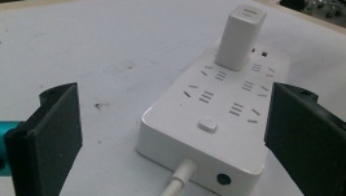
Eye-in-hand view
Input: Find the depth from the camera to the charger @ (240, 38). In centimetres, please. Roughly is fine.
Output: 26 cm.
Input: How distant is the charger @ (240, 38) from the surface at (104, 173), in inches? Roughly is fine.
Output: 7 in.
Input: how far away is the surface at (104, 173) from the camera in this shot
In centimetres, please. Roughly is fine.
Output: 19 cm.
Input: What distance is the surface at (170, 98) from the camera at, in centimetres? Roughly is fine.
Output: 22 cm.
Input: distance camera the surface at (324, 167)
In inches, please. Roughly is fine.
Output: 3 in.
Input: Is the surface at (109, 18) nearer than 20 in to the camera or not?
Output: Yes.
